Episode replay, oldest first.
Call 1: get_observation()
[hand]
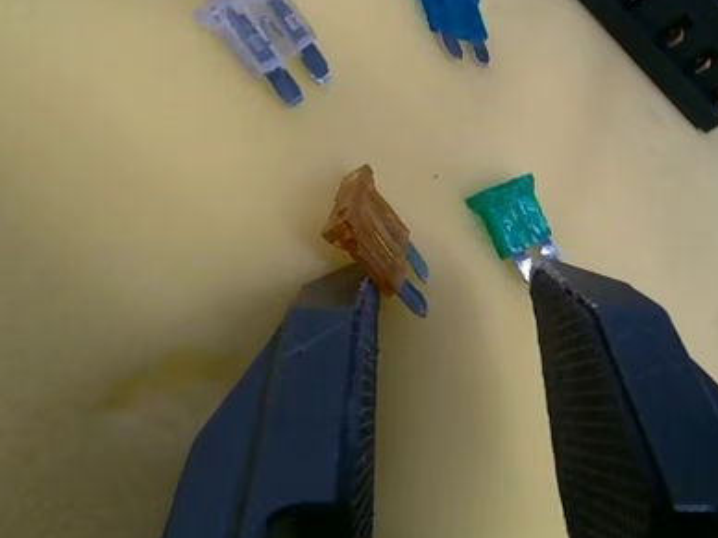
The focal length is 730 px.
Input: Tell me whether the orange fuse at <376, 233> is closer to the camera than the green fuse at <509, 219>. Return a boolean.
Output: True
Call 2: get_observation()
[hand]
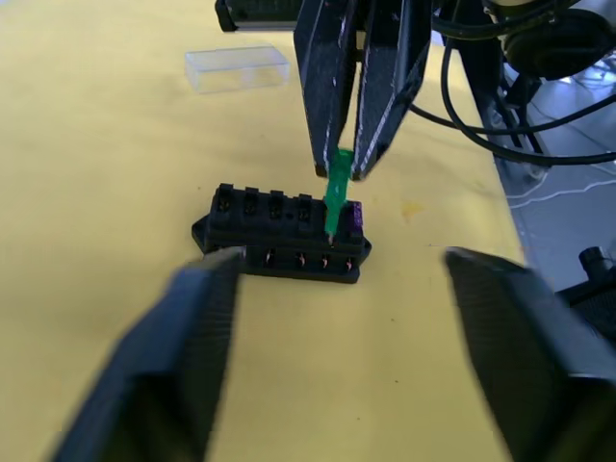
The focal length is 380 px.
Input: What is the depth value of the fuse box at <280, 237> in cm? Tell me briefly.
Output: 18 centimeters or so.
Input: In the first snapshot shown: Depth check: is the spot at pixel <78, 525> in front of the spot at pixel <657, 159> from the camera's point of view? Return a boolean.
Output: True
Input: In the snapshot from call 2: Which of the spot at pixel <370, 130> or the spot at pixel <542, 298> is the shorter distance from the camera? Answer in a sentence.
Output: The spot at pixel <542, 298> is nearer the lens.
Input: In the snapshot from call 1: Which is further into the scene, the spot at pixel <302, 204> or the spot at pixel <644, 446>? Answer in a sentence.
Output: It's the spot at pixel <302, 204>.
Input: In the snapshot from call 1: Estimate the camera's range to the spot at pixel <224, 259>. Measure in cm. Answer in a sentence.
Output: The spot at pixel <224, 259> sits about 10 centimeters away.
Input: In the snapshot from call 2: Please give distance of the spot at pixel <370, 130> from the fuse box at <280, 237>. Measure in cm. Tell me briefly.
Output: ~10 centimeters
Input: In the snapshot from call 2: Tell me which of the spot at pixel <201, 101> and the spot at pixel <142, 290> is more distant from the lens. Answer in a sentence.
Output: The spot at pixel <201, 101> is deeper.
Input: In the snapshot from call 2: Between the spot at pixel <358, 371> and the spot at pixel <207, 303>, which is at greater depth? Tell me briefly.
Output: The spot at pixel <358, 371>, I'd say.
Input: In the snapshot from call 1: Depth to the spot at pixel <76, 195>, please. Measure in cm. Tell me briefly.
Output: Depth: 9 centimeters.
